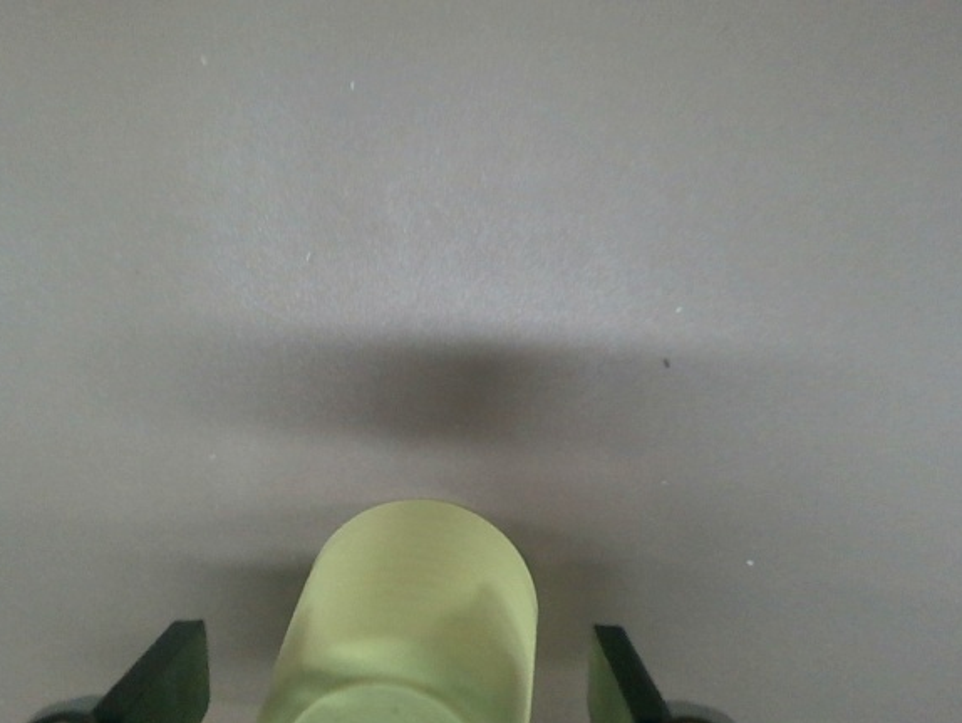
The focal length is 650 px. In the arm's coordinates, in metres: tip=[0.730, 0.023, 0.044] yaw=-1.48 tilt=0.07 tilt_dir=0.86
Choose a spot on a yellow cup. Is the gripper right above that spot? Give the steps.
Yellow cup: pixel (398, 705)
Going straight down, the gripper lands at: (405, 641)
Error right in the image ≈ 0.003 m
Error up in the image ≈ 0.006 m (measured in the arm's xy plane; from this camera angle, the point appears below the landing spot)
Image right, in the arm's axes = (cos(yaw), sin(yaw)) = (cos(-1.48), sin(-1.48)) = (0.091, -0.996)
Image up, in the arm's axes = (-sin(yaw), cos(yaw)) = (0.996, 0.091)
Move = error right × image right + error up × image up = 0.003 × (0.091, -0.996) + 0.006 × (0.996, 0.091) = (0.006, -0.002) m
Target = tip + move = (0.730, 0.023) + (0.006, -0.002) = (0.736, 0.021) m
Distance to move = √(0.006² + (-0.002)²) = 0.006 m
Lined up (within 0.02 m)? 0.006 < 0.02, so yes
